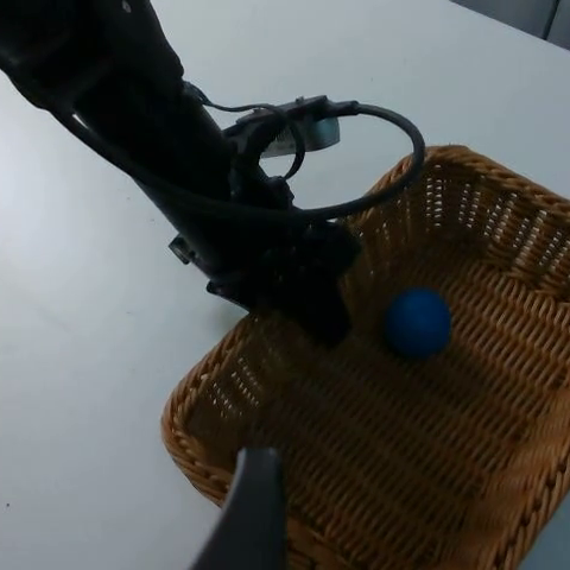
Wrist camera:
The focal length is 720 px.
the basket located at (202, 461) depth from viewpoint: 15.8 inches
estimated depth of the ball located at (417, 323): 17.8 inches
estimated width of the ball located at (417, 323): 1.6 inches
